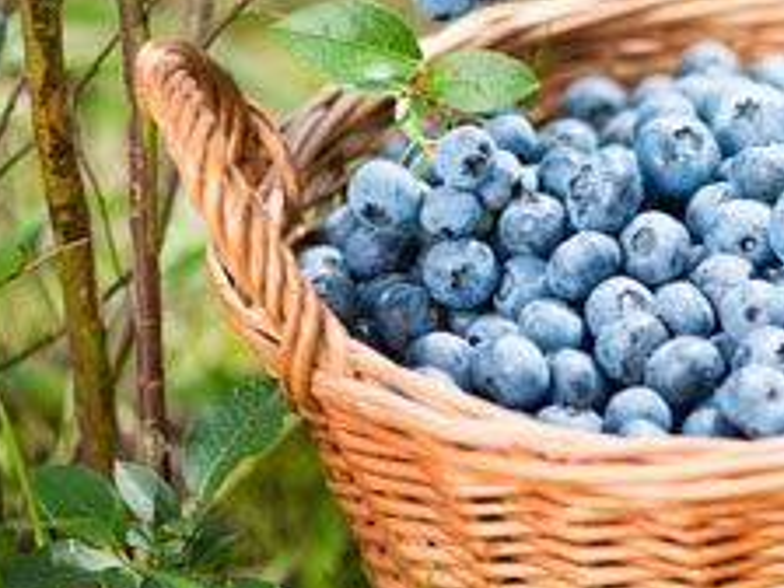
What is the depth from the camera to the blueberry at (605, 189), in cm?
91.6
